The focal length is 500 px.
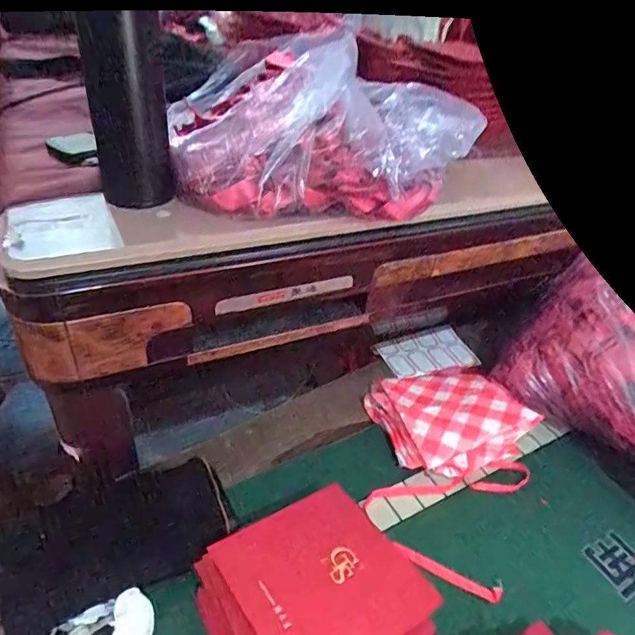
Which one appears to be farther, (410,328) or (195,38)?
(195,38)

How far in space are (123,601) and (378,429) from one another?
31.7cm

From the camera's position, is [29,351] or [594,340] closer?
[29,351]

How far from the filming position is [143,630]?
0.409 meters

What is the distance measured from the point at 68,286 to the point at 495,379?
487 millimetres

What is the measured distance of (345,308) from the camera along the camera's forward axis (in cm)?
54.0

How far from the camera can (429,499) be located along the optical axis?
53.8 centimetres

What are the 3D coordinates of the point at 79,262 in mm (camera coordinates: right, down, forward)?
(-189, -44, 395)

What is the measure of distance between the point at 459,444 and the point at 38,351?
42.5cm

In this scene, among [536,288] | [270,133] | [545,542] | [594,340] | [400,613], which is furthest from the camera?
[536,288]

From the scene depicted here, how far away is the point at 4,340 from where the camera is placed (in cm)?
72.5

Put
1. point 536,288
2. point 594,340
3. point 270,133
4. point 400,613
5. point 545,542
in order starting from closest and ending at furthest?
point 400,613, point 270,133, point 545,542, point 594,340, point 536,288

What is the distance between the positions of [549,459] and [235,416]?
381 millimetres

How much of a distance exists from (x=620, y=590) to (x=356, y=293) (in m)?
0.381

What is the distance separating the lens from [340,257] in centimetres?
49.2

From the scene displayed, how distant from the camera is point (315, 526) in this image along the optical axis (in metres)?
0.432

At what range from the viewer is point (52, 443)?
3.145ft

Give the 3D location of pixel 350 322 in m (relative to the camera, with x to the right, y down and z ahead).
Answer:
(0.037, 0.005, 0.559)

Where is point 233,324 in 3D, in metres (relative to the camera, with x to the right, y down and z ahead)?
(-0.081, 0.007, 0.478)

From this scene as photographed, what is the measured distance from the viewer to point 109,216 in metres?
0.444

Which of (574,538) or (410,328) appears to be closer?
(574,538)

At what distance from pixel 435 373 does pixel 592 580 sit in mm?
284

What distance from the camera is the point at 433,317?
637 mm
